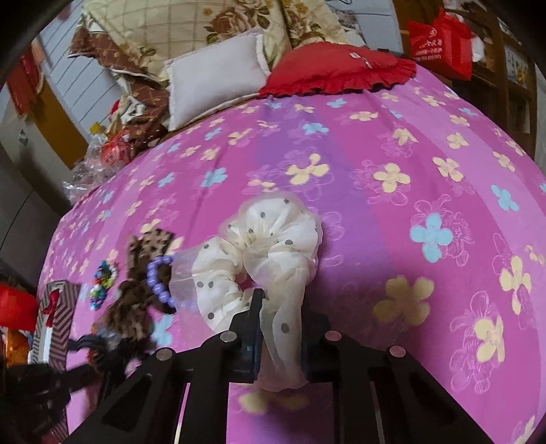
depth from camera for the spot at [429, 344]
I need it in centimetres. Approx. 9.4 cm
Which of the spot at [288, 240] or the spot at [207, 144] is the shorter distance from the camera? The spot at [288, 240]
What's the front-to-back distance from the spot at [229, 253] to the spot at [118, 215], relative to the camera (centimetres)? Approx. 20.2 cm
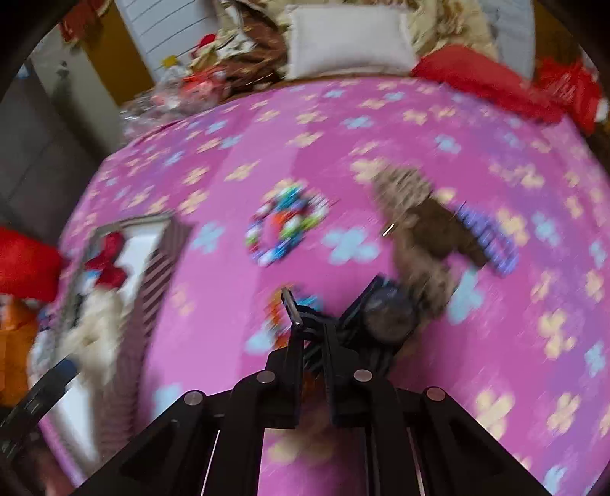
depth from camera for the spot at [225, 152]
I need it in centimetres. Approx. 31.3 cm
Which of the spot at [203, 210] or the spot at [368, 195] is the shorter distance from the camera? The spot at [368, 195]
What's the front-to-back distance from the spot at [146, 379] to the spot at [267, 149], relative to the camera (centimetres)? Approx. 12.2 cm
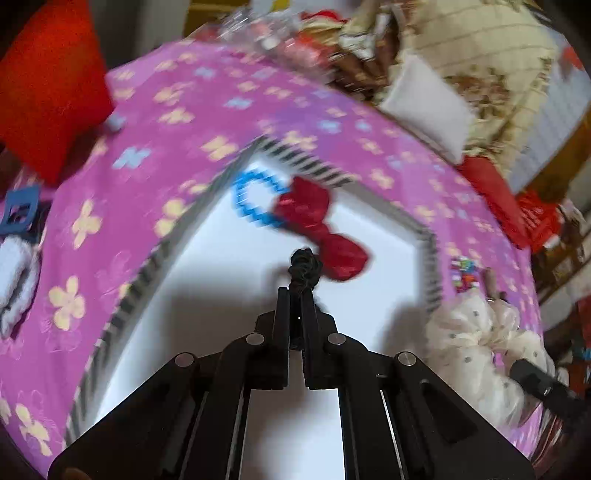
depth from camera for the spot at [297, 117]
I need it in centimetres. Approx. 33.4 cm
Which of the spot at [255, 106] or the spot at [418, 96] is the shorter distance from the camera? The spot at [255, 106]
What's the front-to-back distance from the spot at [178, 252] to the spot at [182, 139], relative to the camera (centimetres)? Approx. 7.2 cm
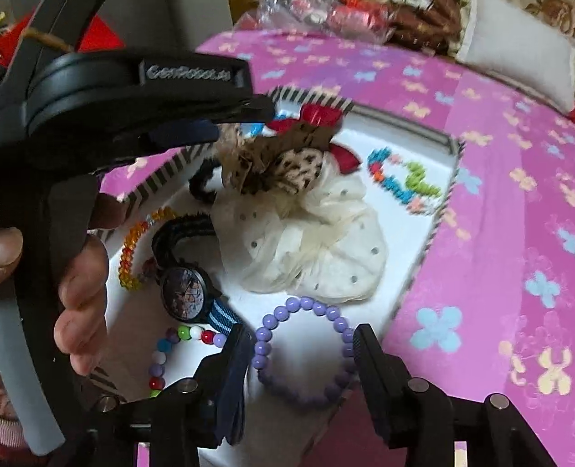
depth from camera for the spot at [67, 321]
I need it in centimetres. Approx. 8.0 cm
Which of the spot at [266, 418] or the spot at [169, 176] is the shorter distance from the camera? The spot at [266, 418]
